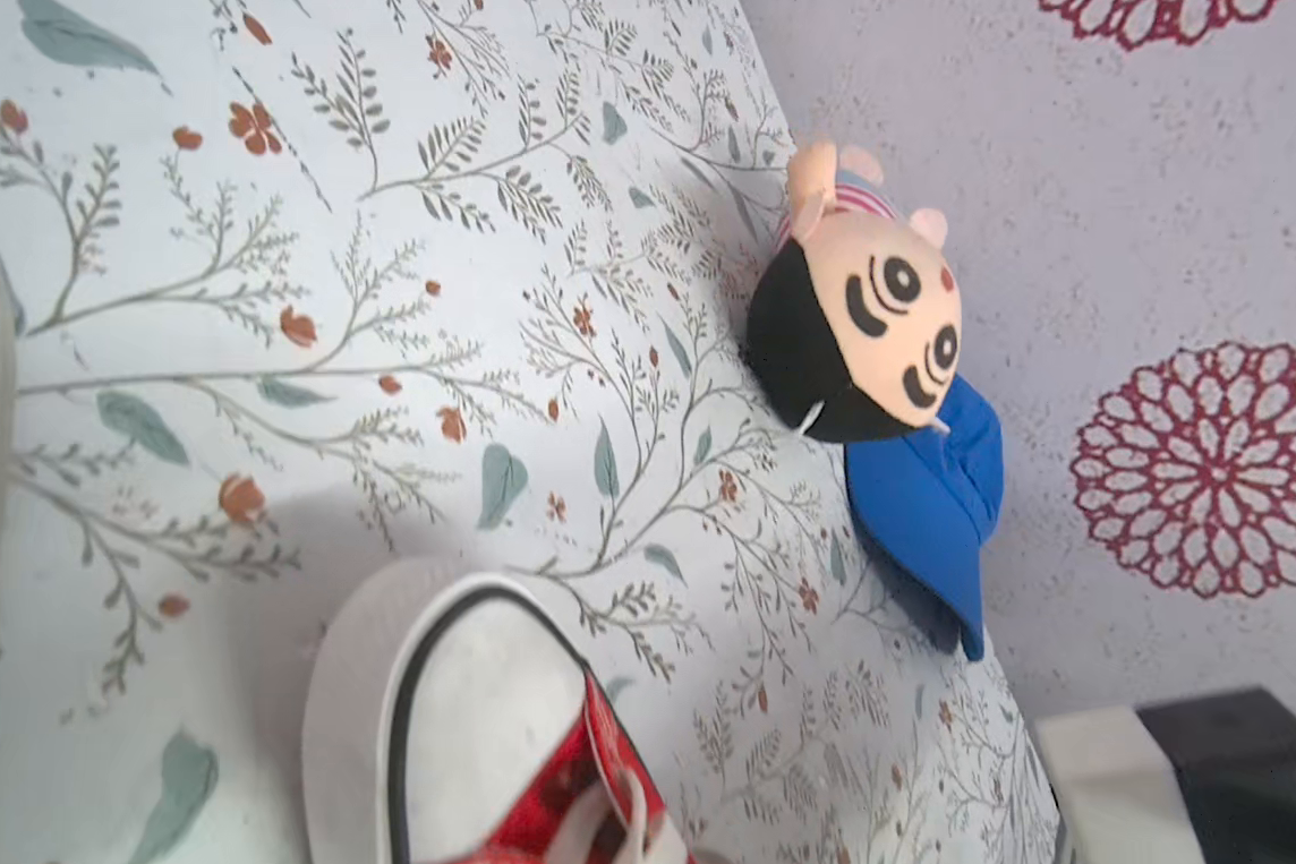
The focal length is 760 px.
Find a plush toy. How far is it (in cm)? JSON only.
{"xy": [855, 311], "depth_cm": 37.7}
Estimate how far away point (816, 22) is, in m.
0.634
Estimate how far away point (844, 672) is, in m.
0.373
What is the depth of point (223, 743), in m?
0.161
